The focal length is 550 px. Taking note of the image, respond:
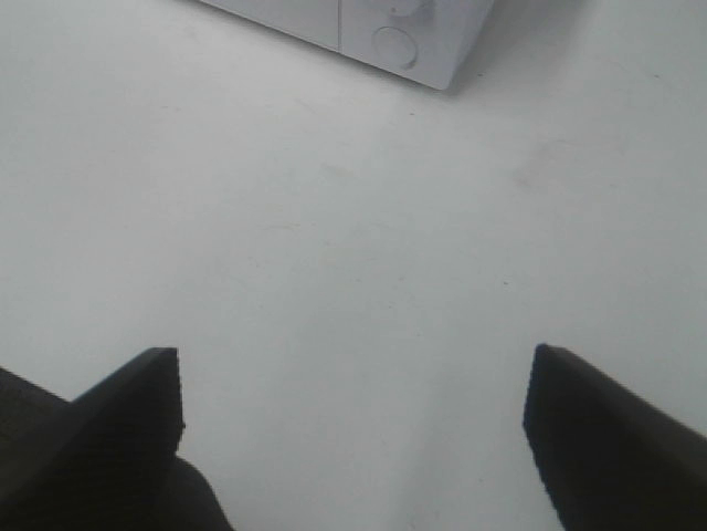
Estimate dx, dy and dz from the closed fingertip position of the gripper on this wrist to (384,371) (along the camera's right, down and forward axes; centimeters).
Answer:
(2.1, 5.2, 24.3)

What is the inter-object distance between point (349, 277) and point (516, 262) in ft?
0.392

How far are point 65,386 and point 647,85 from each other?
1.611 ft

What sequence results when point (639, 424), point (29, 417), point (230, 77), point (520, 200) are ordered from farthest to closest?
point (230, 77) > point (520, 200) > point (29, 417) > point (639, 424)

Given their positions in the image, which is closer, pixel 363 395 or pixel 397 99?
pixel 363 395

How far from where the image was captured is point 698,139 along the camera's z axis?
436 millimetres

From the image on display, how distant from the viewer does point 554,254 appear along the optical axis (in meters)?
0.397

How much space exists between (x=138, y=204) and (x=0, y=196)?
10.4 centimetres

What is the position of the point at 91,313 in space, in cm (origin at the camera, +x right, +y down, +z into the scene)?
(-17.9, 4.7, 38.0)

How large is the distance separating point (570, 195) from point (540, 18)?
6.85 inches

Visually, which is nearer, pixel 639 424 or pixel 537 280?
pixel 639 424

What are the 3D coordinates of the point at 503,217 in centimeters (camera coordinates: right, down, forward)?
(11.1, -2.0, 40.9)

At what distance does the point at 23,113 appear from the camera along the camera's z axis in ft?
1.467

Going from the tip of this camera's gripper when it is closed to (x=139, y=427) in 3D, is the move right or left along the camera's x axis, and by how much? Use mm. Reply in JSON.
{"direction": "left", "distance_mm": 38}

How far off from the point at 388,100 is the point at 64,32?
0.940ft

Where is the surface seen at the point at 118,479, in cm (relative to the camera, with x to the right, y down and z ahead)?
(-3.8, 3.8, 9.1)

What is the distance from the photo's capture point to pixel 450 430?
349 mm

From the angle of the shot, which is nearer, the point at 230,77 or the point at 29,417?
the point at 29,417

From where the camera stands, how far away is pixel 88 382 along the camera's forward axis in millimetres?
361

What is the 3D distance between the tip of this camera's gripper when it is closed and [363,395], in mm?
246

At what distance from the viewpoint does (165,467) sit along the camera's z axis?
0.368ft

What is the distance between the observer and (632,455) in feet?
0.269

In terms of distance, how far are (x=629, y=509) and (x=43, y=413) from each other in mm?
365

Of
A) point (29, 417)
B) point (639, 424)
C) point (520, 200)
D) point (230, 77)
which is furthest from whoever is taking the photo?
point (230, 77)

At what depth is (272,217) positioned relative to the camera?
16.08 inches

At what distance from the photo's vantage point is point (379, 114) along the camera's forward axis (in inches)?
17.52

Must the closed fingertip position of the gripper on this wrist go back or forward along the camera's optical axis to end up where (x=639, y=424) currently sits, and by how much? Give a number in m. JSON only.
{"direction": "back", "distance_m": 0.035}
